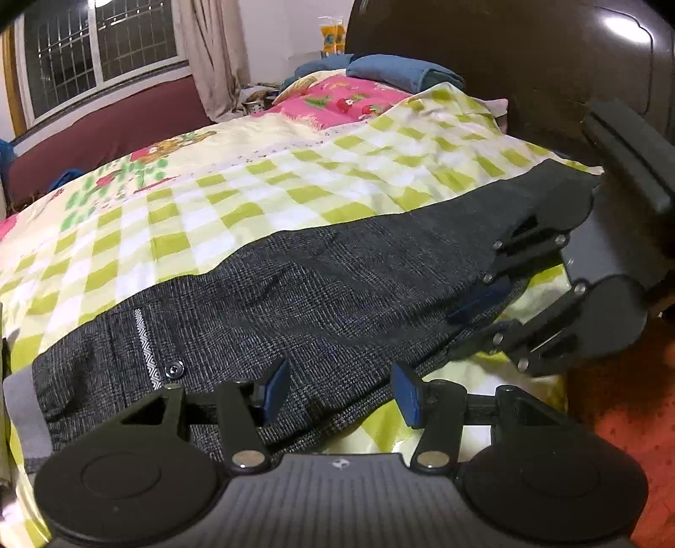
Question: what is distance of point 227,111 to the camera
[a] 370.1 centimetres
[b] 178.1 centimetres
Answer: [b]

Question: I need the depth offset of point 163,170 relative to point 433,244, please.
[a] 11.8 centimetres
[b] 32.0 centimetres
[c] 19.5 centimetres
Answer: [b]

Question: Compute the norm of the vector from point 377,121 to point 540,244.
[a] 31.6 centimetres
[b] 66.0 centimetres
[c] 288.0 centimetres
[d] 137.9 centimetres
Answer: [b]

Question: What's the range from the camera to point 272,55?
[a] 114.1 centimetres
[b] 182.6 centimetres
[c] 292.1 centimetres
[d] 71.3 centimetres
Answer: [b]

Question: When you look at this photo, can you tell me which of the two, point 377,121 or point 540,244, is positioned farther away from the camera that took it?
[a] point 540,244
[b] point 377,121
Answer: [b]

